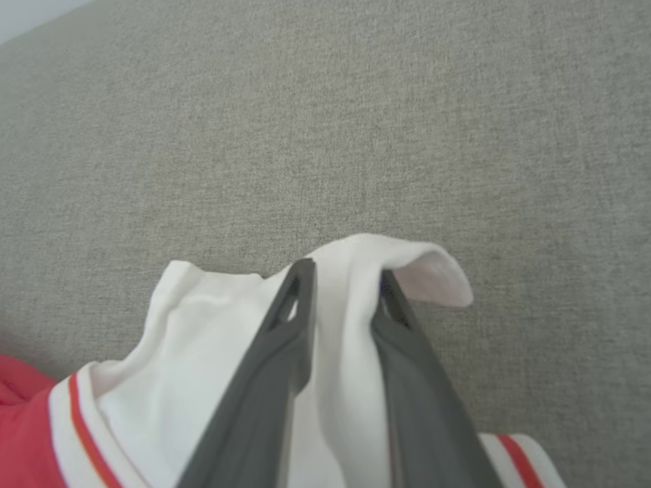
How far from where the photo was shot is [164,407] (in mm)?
113

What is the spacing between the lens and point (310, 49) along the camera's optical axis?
7.55 inches

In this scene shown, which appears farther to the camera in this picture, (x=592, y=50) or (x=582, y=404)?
(x=592, y=50)

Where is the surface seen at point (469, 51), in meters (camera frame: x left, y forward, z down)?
(-0.057, 0.162, -0.077)

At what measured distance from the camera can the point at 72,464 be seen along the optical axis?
0.112 metres

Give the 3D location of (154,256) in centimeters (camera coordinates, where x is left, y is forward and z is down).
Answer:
(7.5, 18.1, 0.5)

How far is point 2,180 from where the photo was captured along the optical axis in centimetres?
24.9

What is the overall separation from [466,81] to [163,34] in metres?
0.184

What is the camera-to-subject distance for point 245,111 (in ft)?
0.627

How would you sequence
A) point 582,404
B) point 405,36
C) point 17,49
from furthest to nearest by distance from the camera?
point 17,49 → point 405,36 → point 582,404

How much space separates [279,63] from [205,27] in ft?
0.217

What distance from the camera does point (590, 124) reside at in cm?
13.5

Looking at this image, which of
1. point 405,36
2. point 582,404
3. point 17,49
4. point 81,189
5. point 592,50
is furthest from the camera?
point 17,49

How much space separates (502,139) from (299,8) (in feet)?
0.418

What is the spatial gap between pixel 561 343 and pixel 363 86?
0.399 ft

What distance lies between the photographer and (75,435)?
0.116 meters

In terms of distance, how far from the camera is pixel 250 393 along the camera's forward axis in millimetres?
66

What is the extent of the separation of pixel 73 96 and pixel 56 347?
0.522ft

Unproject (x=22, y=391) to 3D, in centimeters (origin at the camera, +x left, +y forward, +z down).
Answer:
(12.0, 16.2, 5.9)

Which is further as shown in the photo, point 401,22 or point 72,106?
point 72,106

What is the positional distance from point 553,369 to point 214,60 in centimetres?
20.5

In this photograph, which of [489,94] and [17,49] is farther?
[17,49]

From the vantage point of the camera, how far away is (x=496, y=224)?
134mm
